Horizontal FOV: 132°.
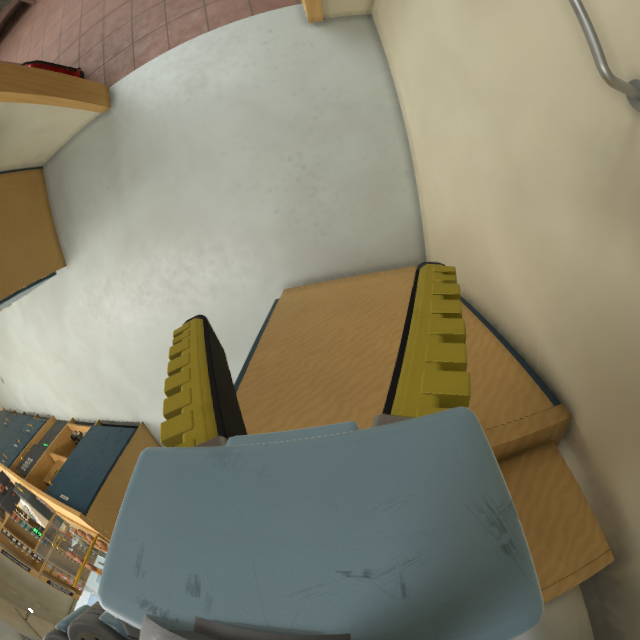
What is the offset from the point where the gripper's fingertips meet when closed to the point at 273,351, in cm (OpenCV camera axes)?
(-11.8, 8.6, 57.9)

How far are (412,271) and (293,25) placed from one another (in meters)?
1.172

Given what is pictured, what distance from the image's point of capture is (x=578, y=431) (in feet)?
0.930

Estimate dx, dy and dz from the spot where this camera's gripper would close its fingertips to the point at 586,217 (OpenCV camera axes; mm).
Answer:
(357, -132, 89)

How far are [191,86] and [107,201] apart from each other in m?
0.684

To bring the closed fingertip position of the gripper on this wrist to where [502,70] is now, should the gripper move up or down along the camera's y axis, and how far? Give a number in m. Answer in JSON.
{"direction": "up", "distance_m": 0.416}

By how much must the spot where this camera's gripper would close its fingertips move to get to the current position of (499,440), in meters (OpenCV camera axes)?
(0.269, 0.182, 0.185)

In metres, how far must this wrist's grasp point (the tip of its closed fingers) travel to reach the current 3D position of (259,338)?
0.698

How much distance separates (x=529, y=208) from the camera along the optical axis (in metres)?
0.357

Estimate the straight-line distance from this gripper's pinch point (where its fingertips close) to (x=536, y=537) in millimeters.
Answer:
410

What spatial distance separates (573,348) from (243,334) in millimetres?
1250

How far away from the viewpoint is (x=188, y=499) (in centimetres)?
4.2

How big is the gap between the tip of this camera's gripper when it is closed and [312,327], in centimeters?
65.8

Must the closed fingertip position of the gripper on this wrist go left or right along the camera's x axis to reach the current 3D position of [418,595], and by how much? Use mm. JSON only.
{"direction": "right", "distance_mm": 17}

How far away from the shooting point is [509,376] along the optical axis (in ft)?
1.416

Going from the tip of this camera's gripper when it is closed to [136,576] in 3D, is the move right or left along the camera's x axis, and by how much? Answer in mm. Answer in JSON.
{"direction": "left", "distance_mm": 30}

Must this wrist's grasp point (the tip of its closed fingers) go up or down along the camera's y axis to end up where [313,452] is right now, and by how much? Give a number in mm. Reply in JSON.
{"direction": "down", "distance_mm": 28}

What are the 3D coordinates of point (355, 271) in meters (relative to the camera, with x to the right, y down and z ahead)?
(0.148, -0.202, 1.140)

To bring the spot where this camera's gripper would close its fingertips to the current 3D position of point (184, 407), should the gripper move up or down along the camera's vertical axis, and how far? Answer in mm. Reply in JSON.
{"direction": "down", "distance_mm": 33}

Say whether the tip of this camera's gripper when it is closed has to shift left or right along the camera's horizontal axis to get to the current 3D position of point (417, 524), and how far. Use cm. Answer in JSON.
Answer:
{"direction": "right", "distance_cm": 1.8}
